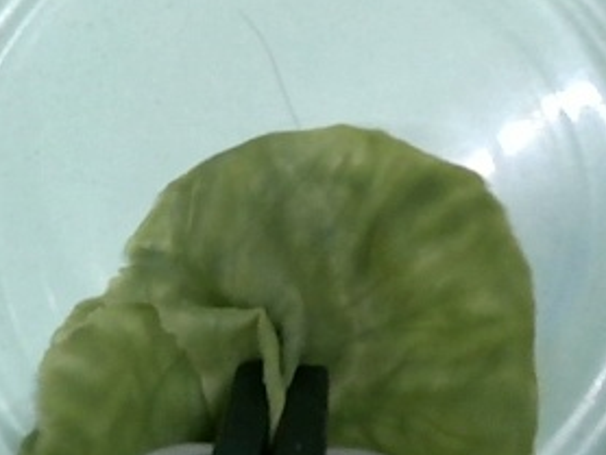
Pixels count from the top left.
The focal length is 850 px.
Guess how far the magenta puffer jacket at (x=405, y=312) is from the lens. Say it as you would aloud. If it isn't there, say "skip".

skip

